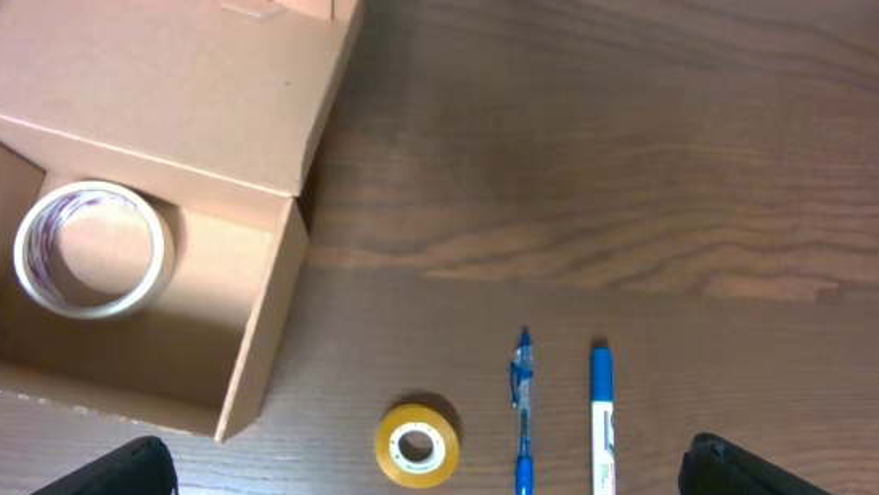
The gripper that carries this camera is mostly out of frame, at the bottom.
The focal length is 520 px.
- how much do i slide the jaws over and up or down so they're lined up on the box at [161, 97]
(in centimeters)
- 14.7 centimeters left and 4.7 centimeters up to line up with the box.
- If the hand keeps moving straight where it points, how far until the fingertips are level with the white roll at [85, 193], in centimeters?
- The white roll is 26.1 centimeters ahead.
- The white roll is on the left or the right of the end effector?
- From what I can see, left.
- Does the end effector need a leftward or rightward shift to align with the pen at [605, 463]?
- I'd say right.
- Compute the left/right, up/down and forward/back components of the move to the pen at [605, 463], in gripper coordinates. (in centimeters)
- In the gripper frame, the offset from the fingertips to the pen at [605, 463] is 12.8 centimeters right, 19.6 centimeters down and 21.3 centimeters forward.
